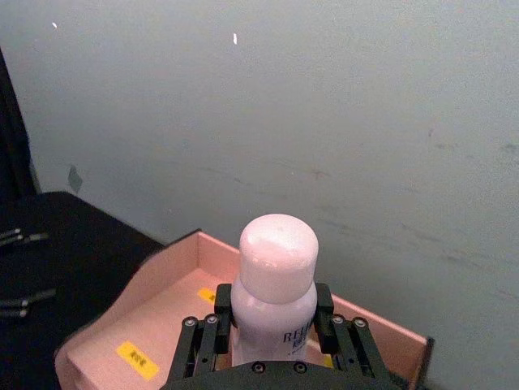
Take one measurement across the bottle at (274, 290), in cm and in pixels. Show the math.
Actual size: about 3.8 cm
Edges: (231, 289), (315, 291)
Size in the image = sqrt((315 - 231)^2 + (291 - 289)^2) = 84 px
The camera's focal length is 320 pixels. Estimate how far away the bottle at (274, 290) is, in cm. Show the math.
Depth = focal length * actual size / size in the image = 320 * 3.8 / 84 = 14.5 cm
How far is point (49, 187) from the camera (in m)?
0.861
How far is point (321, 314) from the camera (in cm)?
14.6
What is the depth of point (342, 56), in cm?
32.3
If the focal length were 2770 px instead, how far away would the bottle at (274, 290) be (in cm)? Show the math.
Depth = focal length * actual size / size in the image = 2770 * 3.8 / 84 = 125.3 cm
